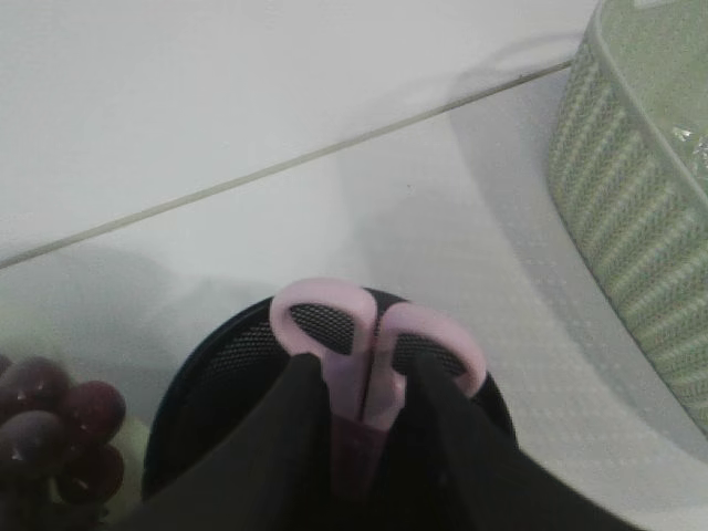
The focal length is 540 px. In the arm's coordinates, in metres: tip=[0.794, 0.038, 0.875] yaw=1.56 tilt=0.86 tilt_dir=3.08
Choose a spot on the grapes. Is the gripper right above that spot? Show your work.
Grapes: pixel (56, 430)
Going straight down, the gripper lands at: (343, 455)
Error right in the image ≈ -0.077 m
Error up in the image ≈ -0.005 m, ignoring height (the point only appears above the landing spot because of the viewpoint)
Image right, in the arm's axes = (cos(yaw), sin(yaw)) = (cos(1.56), sin(1.56)) = (0.011, 1.000)
Image up, in the arm's axes = (-sin(yaw), cos(yaw)) = (-1.000, 0.011)
Move = error right × image right + error up × image up = -0.077 × (0.011, 1.000) + (-0.005) × (-1.000, 0.011) = (0.004, -0.077) m
New position = tip + move = (0.794, 0.038) + (0.004, -0.077) = (0.798, -0.039) m
Length of the move = √(0.004² + (-0.077)²) = 0.077 m
Lined up (within 0.02 m)? 0.077 ≥ 0.02, so no
